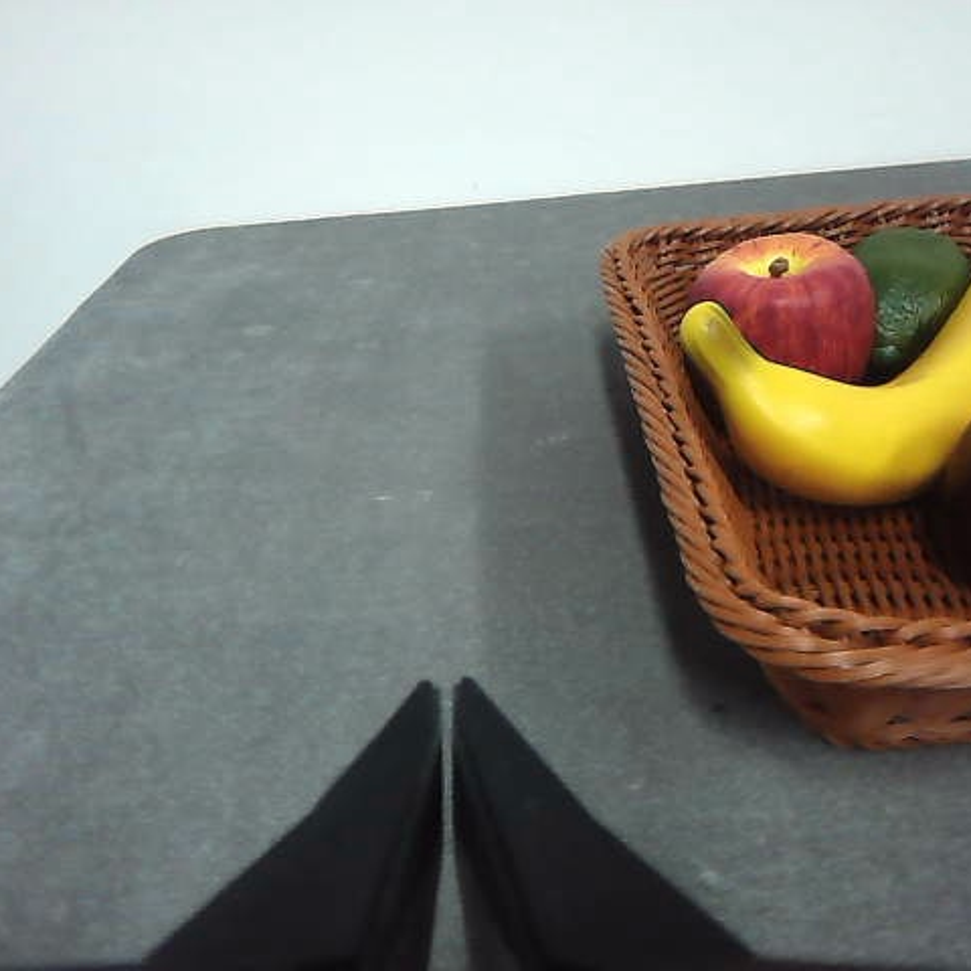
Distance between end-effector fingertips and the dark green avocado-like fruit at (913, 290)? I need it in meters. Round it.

roughly 0.32 m

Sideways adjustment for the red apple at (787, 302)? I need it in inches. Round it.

I'd say 5 in right.

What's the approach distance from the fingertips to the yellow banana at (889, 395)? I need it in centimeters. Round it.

19 cm more.

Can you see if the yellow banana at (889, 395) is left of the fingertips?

No.

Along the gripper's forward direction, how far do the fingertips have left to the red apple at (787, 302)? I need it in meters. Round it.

Roughly 0.22 m.

